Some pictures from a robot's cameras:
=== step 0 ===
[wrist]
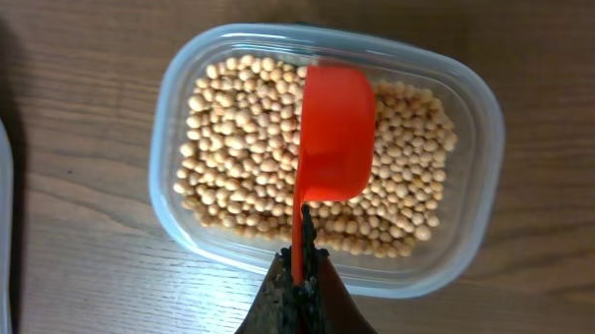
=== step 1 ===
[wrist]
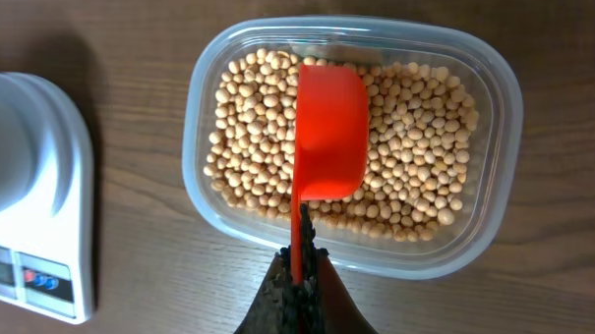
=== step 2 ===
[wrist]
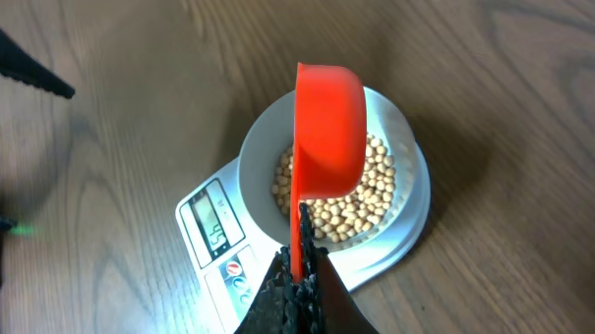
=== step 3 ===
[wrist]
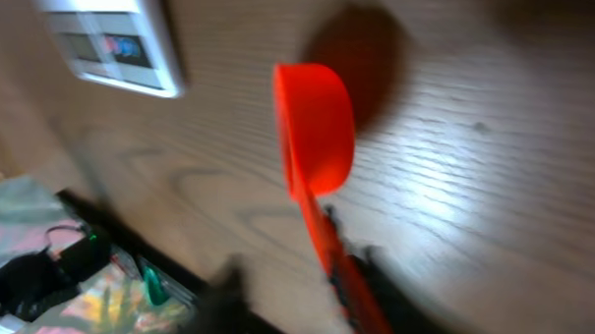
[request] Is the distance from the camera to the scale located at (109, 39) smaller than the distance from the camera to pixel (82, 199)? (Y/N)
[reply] Y
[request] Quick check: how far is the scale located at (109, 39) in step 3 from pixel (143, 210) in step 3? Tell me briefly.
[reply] Roughly 258 millimetres.
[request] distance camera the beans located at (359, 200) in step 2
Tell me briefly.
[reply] 227 millimetres, roughly.
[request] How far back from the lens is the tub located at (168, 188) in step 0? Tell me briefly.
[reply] 156 millimetres or so.
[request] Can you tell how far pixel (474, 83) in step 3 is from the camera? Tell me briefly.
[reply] About 128 millimetres from the camera.
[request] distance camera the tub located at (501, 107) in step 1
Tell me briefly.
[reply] Estimated at 136 millimetres.
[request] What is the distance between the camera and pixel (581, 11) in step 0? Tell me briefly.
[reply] About 202 millimetres from the camera.
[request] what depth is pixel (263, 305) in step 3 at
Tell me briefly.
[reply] About 352 millimetres from the camera.
